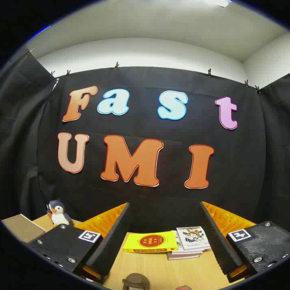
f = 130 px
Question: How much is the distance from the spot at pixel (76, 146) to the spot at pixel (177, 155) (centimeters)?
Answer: ~74.1 centimeters

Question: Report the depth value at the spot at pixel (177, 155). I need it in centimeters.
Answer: ~82.6 centimeters

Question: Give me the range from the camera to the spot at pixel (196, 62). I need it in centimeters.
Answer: ~112.1 centimeters

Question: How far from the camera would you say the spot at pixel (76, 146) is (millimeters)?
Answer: ~908 millimeters

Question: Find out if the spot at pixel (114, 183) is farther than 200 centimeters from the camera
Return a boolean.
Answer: False

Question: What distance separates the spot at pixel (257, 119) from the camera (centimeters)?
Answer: ~81.7 centimeters

